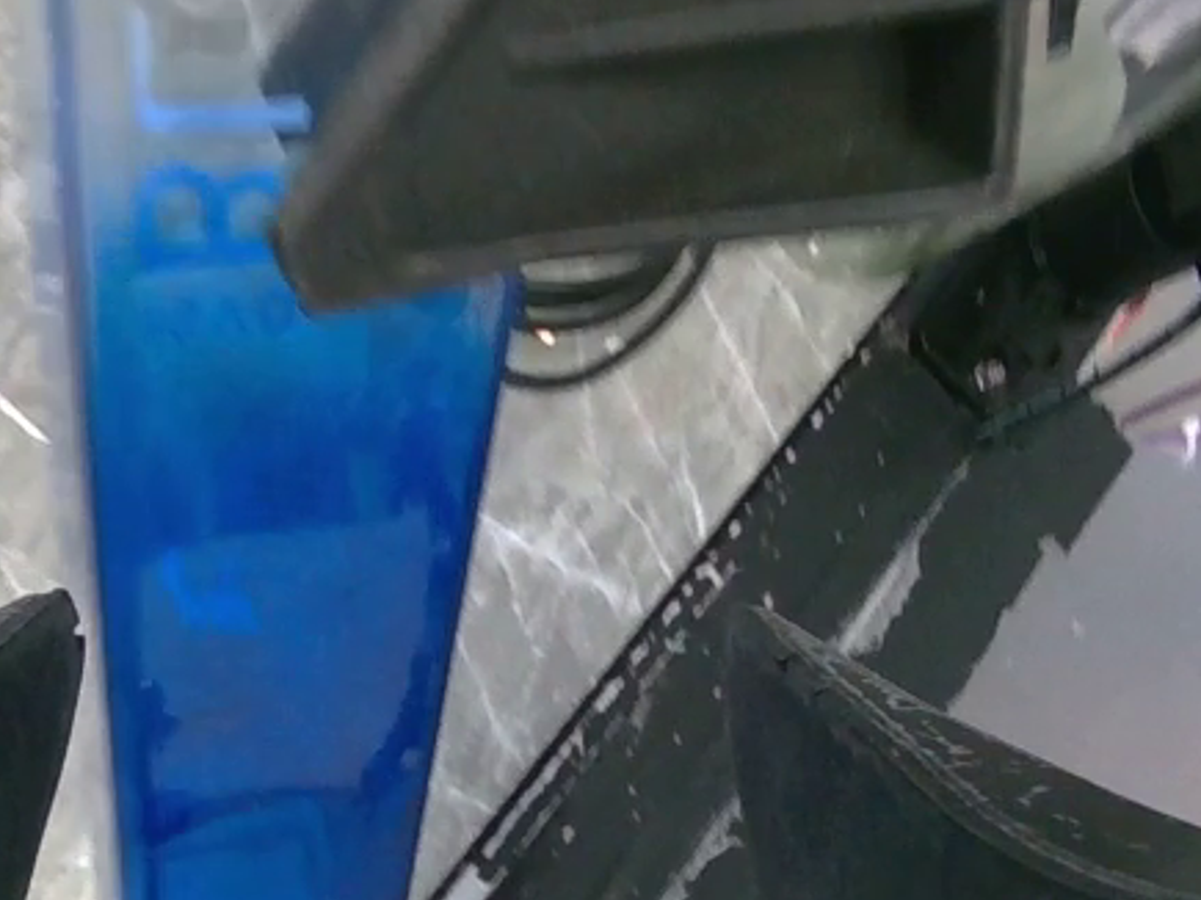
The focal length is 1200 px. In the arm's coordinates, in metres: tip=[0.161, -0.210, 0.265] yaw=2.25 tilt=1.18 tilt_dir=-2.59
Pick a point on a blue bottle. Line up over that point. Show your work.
Blue bottle: at (282, 426)
Spot straight below the gripper: (316, 669)
Gap right in the picture ≈ -0.013 m
Gap up in the picture ≈ 0.030 m
Picture right, in the arm's axes = (cos(yaw), sin(yaw)) = (cos(2.25), sin(2.25)) = (-0.628, 0.778)
Picture up, in the arm's axes = (-sin(yaw), cos(yaw)) = (-0.778, -0.628)
Move = gap right × picture right + gap up × picture up = -0.013 × (-0.628, 0.778) + 0.030 × (-0.778, -0.628) = (-0.015, -0.029) m
New position = tip + move = (0.161, -0.210) + (-0.015, -0.029) = (0.146, -0.239) m
Length of the move = √((-0.015)² + (-0.029)²) = 0.033 m
Lined up before the move (within 0.02 m)? 0.033 ≥ 0.02, so no
